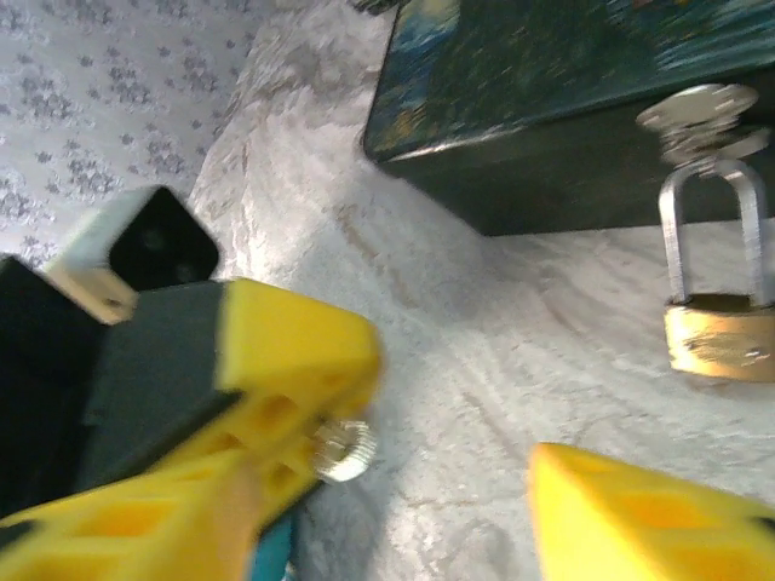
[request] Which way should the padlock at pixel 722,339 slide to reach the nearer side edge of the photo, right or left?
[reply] right
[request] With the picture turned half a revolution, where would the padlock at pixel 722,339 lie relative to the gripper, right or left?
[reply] left
